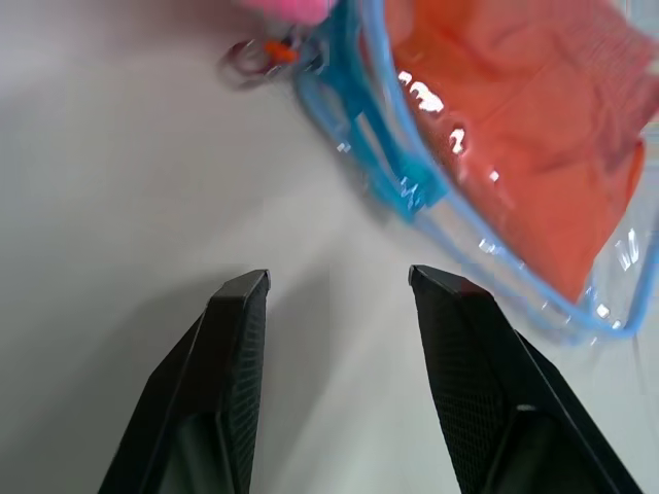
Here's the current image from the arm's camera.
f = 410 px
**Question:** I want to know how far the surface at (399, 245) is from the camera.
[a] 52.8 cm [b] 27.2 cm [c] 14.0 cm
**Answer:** c

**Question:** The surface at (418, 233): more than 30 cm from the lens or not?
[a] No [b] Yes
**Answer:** a

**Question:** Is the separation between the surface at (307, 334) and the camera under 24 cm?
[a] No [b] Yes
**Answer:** b

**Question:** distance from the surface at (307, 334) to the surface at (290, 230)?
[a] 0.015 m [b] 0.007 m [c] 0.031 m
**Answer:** c

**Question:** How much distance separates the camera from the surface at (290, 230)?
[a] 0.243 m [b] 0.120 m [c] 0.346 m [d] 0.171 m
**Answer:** b

